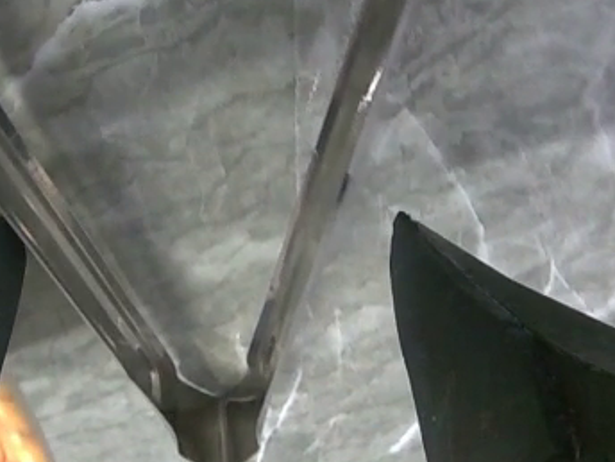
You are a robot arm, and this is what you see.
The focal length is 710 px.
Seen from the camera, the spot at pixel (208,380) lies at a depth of 21.7 cm.
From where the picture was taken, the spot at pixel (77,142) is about 15.0 cm away.
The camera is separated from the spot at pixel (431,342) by 12.4 cm.
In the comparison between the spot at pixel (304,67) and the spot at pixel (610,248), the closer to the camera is the spot at pixel (304,67).
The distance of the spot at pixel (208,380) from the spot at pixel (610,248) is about 11.7 cm.
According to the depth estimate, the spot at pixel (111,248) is 17.4 cm from the camera.
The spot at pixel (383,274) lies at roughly 18.7 cm from the camera.
